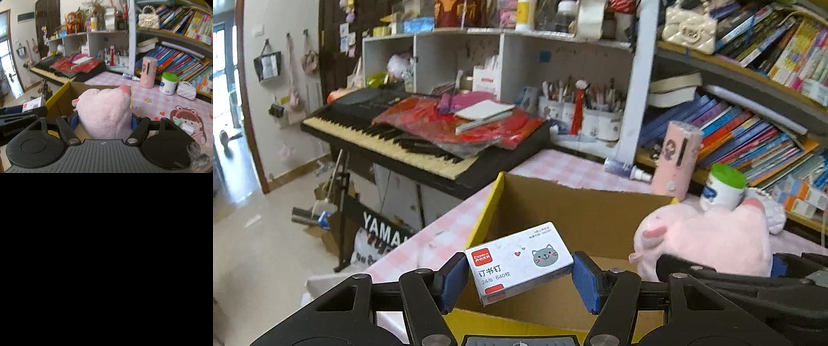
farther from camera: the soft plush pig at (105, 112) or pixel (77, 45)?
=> pixel (77, 45)
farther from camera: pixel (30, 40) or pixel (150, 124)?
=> pixel (30, 40)
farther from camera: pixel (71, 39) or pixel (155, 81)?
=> pixel (71, 39)
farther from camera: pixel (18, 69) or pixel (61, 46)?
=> pixel (18, 69)
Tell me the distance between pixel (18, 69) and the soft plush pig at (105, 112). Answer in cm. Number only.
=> 263.7
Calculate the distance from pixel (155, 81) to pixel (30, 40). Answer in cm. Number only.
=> 266.3
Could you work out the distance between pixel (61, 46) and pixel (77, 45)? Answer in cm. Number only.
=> 24.8
